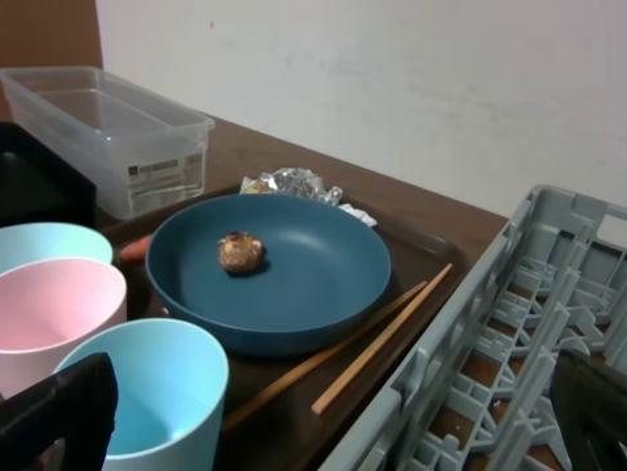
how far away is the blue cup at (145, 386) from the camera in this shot 236 millimetres
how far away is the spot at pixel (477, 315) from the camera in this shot 303 millimetres
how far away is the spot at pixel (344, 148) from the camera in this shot 705 millimetres
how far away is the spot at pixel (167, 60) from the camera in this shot 871 millimetres
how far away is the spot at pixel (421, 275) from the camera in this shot 436 millimetres
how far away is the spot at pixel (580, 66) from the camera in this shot 477 millimetres
